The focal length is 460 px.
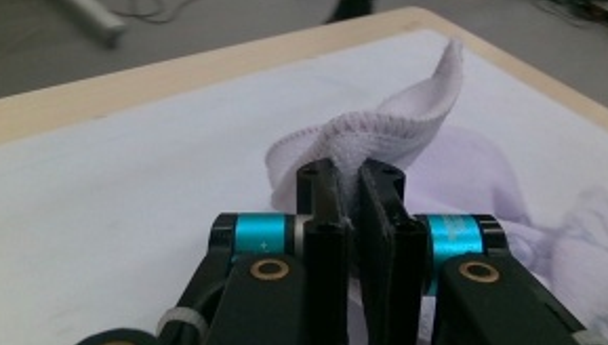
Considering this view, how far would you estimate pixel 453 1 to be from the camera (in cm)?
266.8

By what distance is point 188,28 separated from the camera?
175.7cm

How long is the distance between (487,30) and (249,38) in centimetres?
135.6

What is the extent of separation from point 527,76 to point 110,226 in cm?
48.2

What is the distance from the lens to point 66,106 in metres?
0.33

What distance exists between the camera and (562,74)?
2214 mm

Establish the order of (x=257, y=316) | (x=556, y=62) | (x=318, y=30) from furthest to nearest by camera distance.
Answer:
1. (x=556, y=62)
2. (x=318, y=30)
3. (x=257, y=316)

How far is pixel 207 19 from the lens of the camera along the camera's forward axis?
1.85 meters

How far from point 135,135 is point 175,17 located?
5.434 feet

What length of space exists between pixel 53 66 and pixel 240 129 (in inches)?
52.46

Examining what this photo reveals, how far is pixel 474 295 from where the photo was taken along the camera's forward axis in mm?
66

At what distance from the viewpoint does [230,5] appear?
198.8 cm

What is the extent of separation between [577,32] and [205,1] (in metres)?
2.18

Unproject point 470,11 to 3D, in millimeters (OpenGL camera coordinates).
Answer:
(937, 909, -2586)

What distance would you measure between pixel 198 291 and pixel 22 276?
7.30 inches

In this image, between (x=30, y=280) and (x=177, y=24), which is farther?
(x=177, y=24)

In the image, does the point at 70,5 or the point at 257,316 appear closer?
the point at 257,316

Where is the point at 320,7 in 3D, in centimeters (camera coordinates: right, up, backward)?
(7.8, 78.0, -216.4)

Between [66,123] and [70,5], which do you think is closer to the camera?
[66,123]

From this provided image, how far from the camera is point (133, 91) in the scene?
1.183 ft

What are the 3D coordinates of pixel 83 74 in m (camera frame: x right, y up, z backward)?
(-0.685, 0.303, -1.407)

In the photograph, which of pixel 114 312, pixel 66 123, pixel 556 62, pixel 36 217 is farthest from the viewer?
pixel 556 62

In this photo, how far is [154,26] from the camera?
5.641 ft
